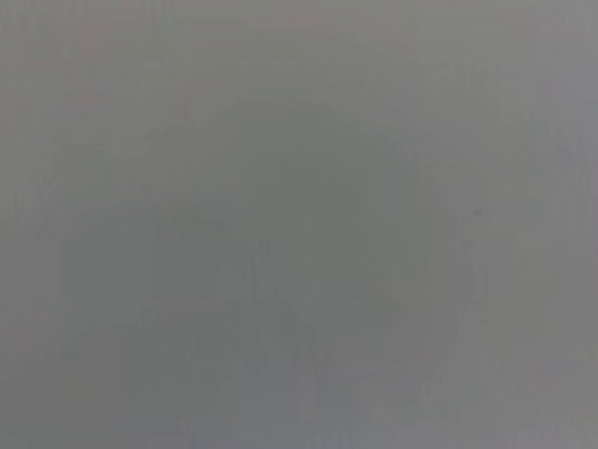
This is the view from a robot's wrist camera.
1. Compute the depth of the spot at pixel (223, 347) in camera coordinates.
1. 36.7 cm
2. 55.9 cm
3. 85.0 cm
1
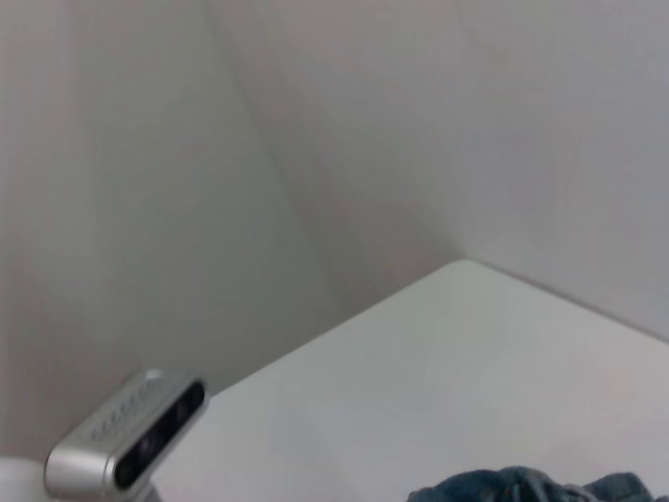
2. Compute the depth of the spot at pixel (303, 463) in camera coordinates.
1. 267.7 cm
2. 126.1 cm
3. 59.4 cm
3
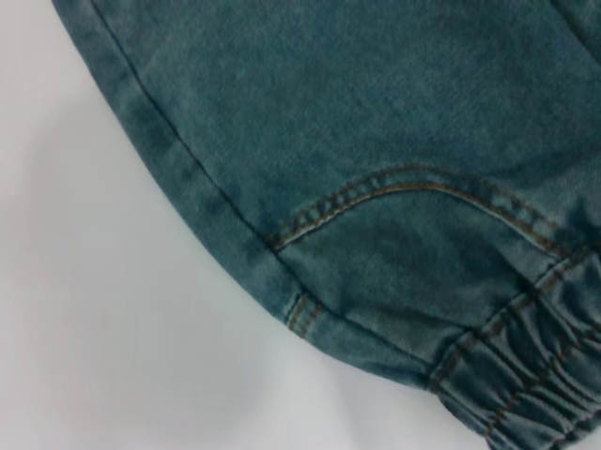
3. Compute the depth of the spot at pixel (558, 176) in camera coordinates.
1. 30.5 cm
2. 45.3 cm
1
